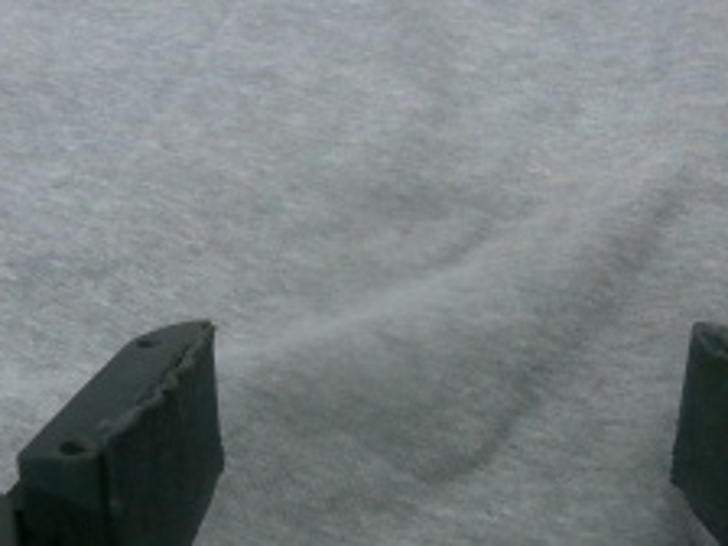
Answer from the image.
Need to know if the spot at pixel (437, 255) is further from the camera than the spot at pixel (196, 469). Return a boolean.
true
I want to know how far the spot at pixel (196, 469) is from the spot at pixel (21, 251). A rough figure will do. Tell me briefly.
About 0.10m apart.
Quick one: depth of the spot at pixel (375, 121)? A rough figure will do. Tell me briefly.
Looks like 0.17m.
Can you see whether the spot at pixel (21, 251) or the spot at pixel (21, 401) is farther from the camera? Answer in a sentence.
I think the spot at pixel (21, 251).
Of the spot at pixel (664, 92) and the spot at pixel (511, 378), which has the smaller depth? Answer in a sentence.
The spot at pixel (511, 378) is in front.
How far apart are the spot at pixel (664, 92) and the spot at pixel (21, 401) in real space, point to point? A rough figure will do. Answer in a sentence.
That's roughly 0.16m.
